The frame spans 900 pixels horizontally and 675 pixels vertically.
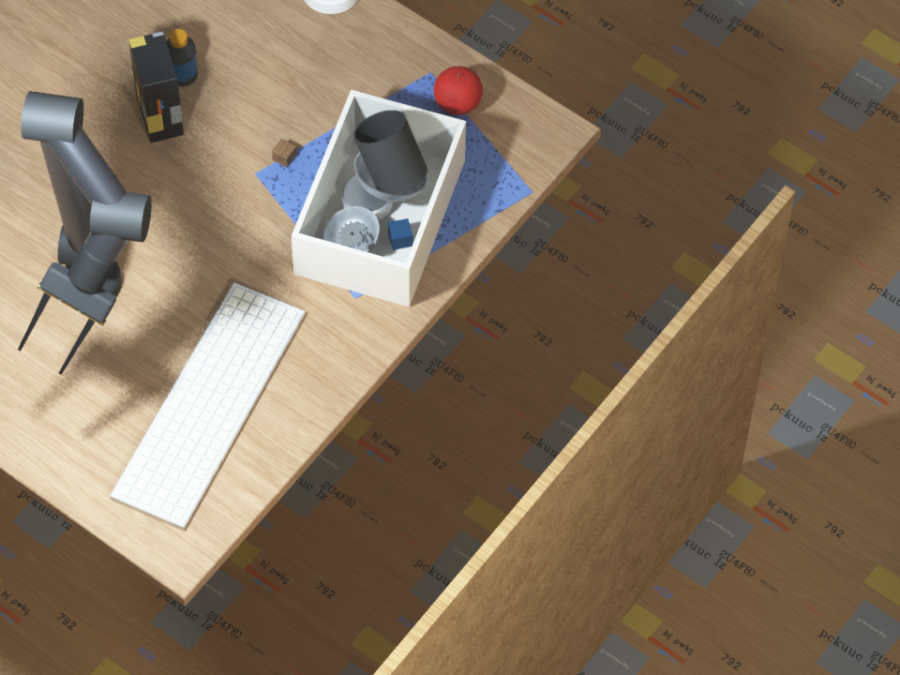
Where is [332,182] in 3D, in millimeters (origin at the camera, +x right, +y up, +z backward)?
(-196, 258, -5272)

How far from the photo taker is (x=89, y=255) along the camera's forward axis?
15.562 feet

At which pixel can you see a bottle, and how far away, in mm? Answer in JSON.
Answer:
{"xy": [183, 57], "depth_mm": 5334}

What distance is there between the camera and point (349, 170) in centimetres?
531.6

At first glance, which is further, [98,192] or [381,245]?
[381,245]

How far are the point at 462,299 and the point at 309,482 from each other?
495mm

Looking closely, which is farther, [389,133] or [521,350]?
[521,350]

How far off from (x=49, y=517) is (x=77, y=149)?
1.409m

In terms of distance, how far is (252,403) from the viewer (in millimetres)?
5083

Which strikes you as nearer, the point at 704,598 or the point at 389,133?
the point at 389,133

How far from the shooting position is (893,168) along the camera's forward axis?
6339 mm

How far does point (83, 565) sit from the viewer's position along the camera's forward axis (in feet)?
19.296

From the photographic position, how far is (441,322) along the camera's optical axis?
6150 mm

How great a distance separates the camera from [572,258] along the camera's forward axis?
6.226 m

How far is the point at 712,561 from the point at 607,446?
3.056ft

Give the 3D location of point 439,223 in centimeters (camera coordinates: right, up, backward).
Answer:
(-1.8, 18.9, -525.0)

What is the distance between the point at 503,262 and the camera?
6220 millimetres

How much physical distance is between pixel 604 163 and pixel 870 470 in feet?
2.766
